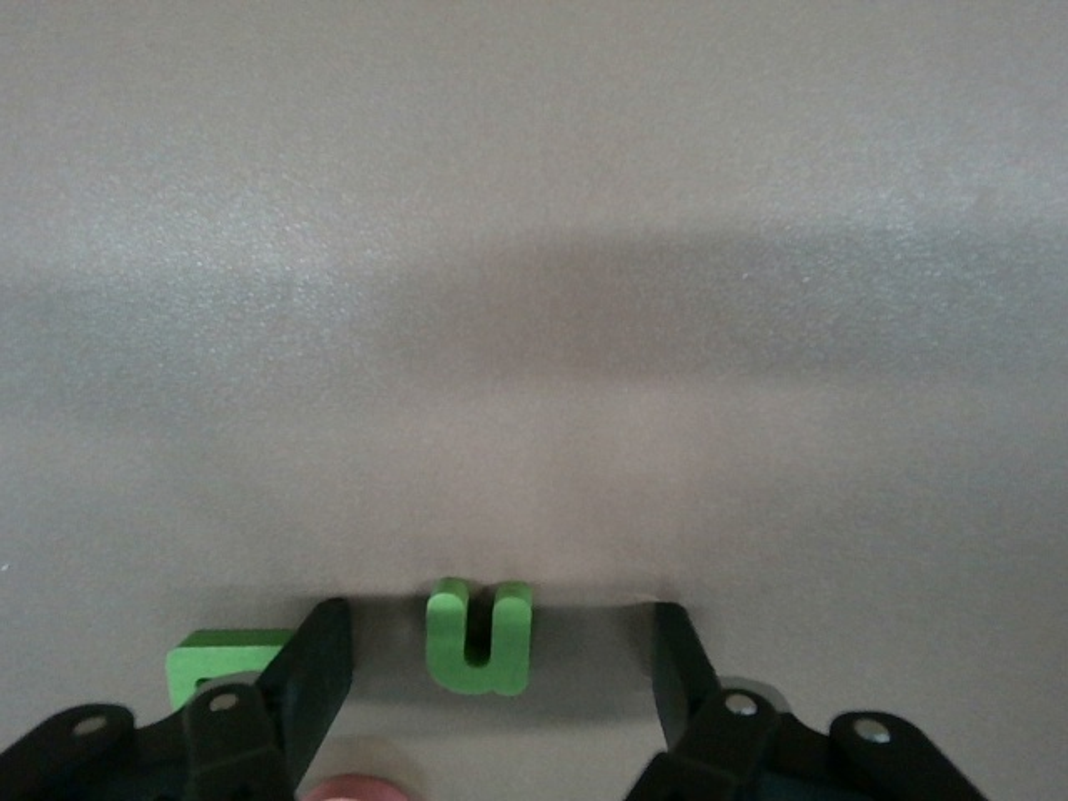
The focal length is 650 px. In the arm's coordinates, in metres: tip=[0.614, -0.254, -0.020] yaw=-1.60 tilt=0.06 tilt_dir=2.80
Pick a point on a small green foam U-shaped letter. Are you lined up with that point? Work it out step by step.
Small green foam U-shaped letter: at (479, 676)
Spot straight below the gripper: (498, 652)
Offset right in the picture ≈ -0.003 m
Offset up in the picture ≈ 0.004 m
Picture right, in the arm's axes = (cos(yaw), sin(yaw)) = (cos(-1.60), sin(-1.60)) = (-0.029, -1.000)
Picture up, in the arm's axes = (-sin(yaw), cos(yaw)) = (1.000, -0.029)
Move = offset right · picture right + offset up · picture up = -0.003 · (-0.029, -1.000) + 0.004 · (1.000, -0.029) = (0.004, 0.003) m
Target = tip + move = (0.614, -0.254) + (0.004, 0.003) = (0.618, -0.251) m
Distance to move = √(0.004² + 0.003²) = 0.005 m
Lined up (within 0.02 m)? 0.005 < 0.02, so yes
